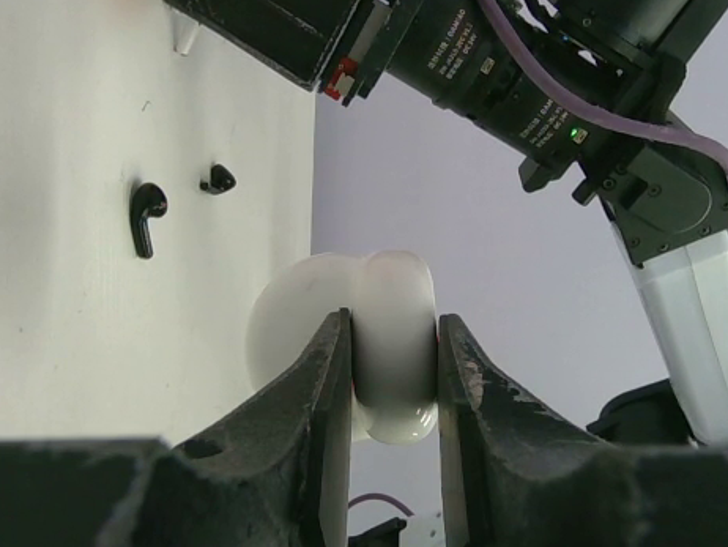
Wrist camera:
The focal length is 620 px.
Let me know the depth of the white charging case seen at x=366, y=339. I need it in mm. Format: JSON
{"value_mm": 140}
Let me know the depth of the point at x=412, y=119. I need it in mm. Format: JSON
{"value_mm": 814}
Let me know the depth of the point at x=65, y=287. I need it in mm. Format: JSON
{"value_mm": 216}
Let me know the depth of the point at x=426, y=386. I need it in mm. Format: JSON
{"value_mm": 140}
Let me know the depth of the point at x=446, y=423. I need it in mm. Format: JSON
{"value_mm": 101}
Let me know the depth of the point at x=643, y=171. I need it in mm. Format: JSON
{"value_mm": 284}
